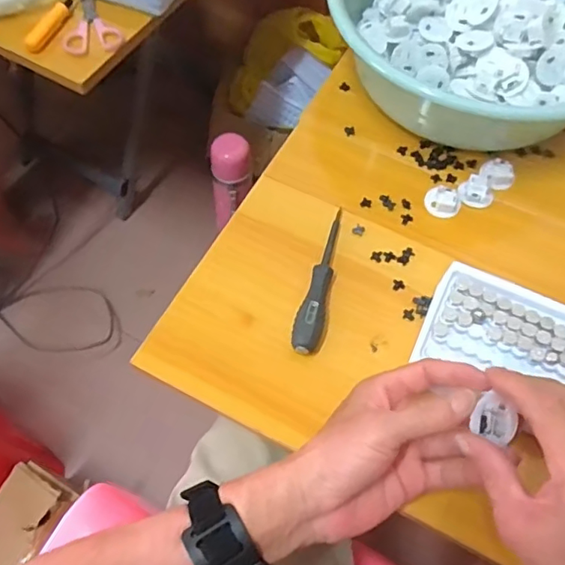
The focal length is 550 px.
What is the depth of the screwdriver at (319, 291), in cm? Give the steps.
Opposite edges: (338, 211), (305, 355)
Actual span across the view: about 12.5 cm
Span in the image = sqrt((338 - 305)^2 + (355 - 211)^2) = 148 px
Distance from the camera = focal length * actual span / span in the image = 550 * 12.5 / 148 = 46.5 cm
